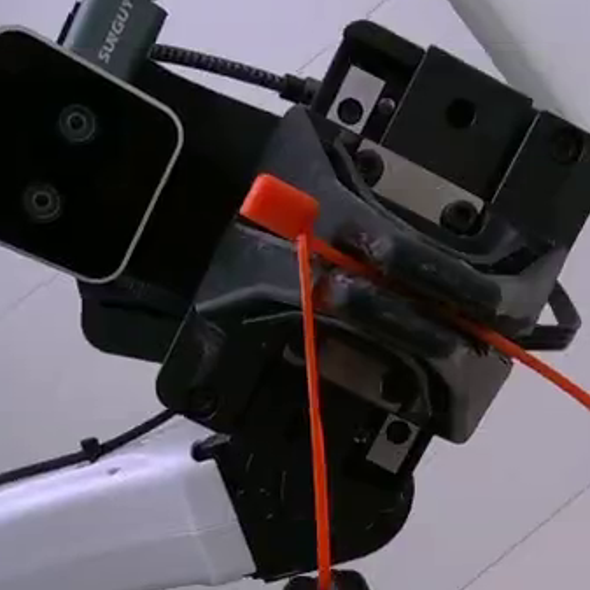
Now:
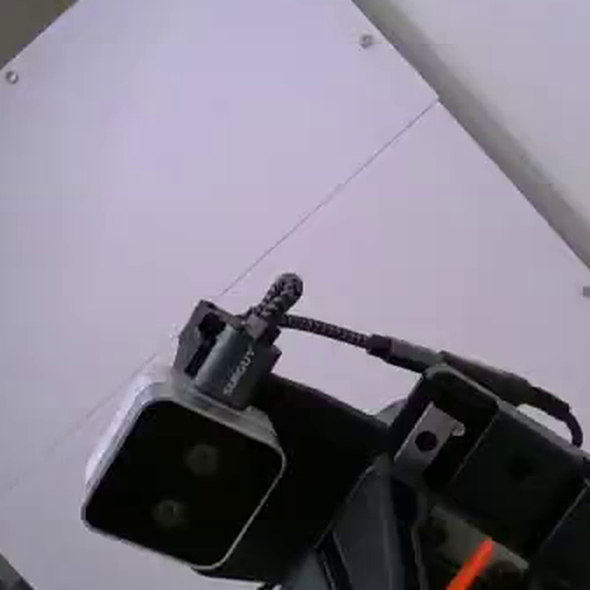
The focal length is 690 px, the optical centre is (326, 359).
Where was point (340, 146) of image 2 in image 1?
[312, 13]
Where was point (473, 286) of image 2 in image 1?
hidden
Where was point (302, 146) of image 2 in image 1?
[269, 10]
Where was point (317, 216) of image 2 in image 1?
hidden
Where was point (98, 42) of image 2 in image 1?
out of view
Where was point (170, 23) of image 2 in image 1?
out of view
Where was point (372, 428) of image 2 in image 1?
moved
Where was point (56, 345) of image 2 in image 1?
out of view
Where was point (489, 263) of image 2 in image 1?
hidden
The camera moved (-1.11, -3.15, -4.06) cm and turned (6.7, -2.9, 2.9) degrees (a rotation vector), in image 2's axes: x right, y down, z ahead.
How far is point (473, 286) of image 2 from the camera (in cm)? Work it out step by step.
Match in image 1: hidden, so can't triangulate
Estimated depth ≈ 84.8 cm
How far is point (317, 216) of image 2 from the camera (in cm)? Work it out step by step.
Match in image 1: hidden, so can't triangulate
Estimated depth ≈ 83.7 cm
